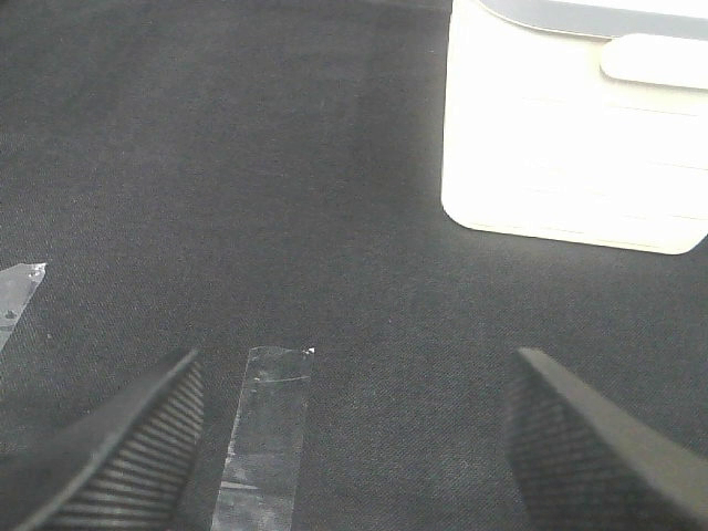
Prompt: Camera-to-surface at [581, 174] range? Answer in a sentence.
Response: In camera coordinates, the surface at [581, 174] has a depth of 388 mm.

Prompt: Figure out whether the surface at [495, 264] or the surface at [477, 122] is nearer the camera. Answer in a sentence.
Response: From the camera's viewpoint, the closer of the surface at [477, 122] and the surface at [495, 264] is the surface at [477, 122].

Prompt: Between the surface at [622, 194] and the surface at [370, 28], how much farther out is the latter? Answer in a sentence.
Response: The camera's distance to the surface at [370, 28] is greater than its distance to the surface at [622, 194] by 258 mm.

